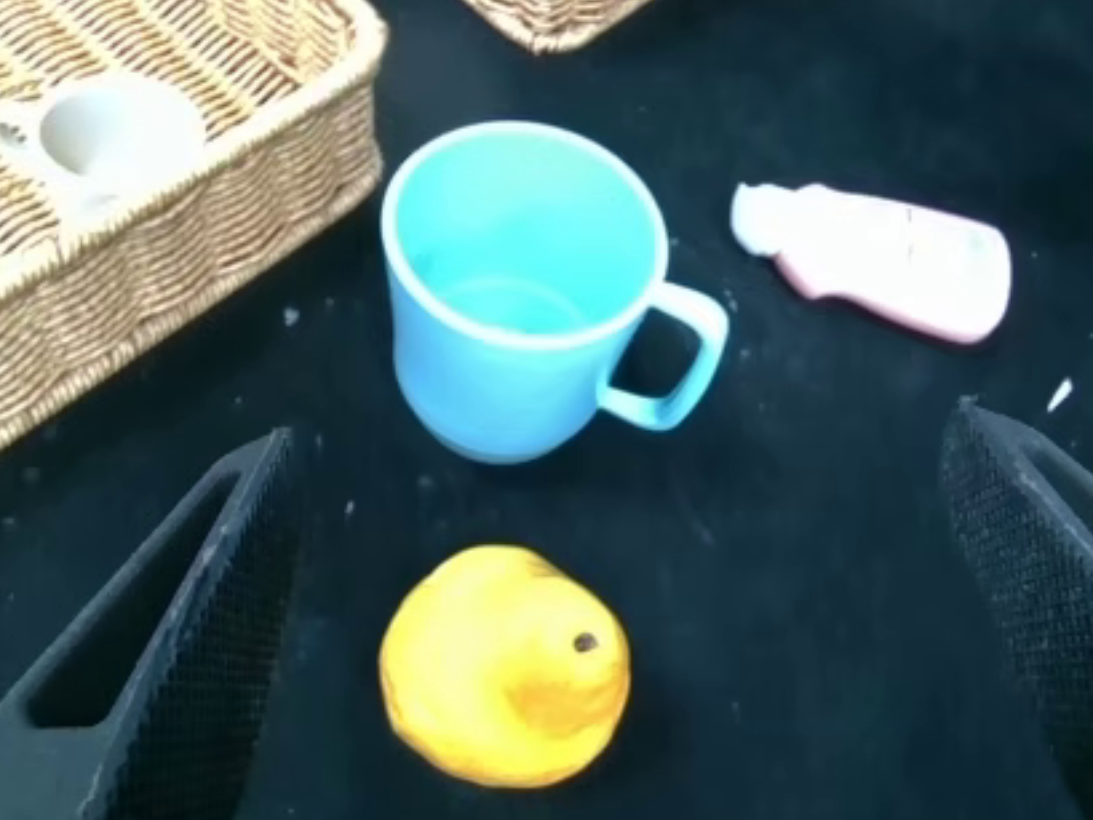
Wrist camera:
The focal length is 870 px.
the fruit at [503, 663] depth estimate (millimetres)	220
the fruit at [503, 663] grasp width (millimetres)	70
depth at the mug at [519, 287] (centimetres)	31.5
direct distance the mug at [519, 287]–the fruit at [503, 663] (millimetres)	150
